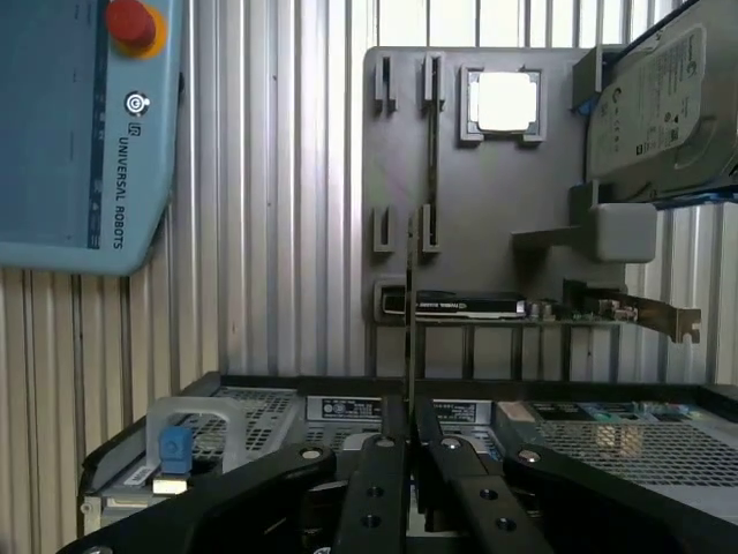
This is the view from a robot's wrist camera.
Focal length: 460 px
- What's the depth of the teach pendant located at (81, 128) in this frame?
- 12.7 in.
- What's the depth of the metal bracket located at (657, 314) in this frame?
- 10.0 in.
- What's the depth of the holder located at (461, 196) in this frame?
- 13.8 in.
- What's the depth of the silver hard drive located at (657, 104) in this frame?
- 10.3 in.
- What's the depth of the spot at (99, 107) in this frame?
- 12.6 in.
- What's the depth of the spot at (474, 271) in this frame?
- 13.9 in.
